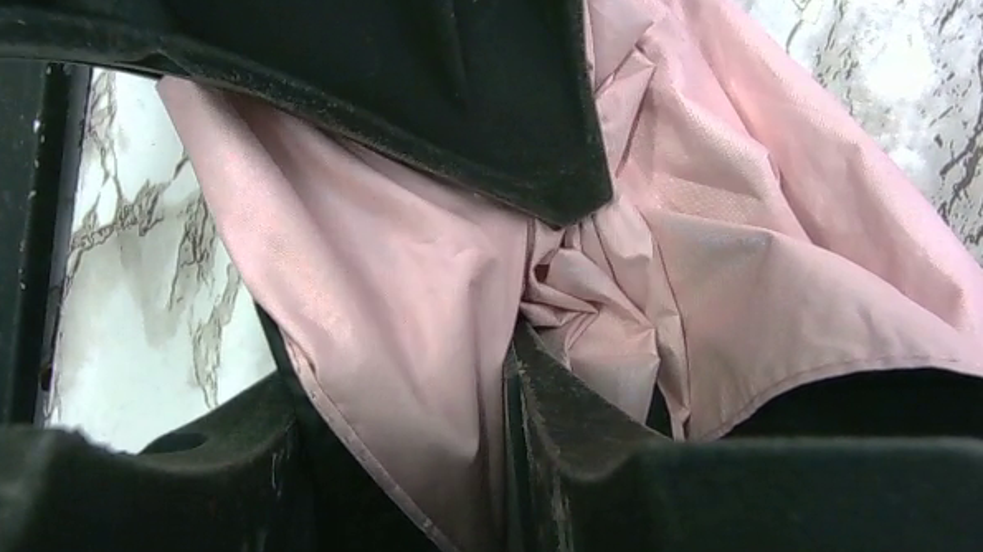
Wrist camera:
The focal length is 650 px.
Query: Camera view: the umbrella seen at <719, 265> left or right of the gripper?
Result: right
